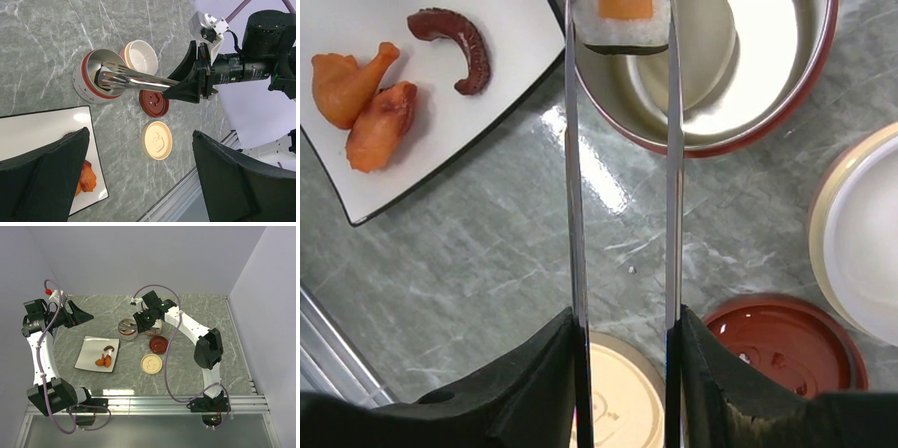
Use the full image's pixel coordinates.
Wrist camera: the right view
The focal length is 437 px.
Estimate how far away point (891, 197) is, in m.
0.230
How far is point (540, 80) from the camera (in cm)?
25.6
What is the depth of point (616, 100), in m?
0.211
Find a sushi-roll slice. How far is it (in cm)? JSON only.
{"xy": [626, 23], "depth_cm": 16.6}
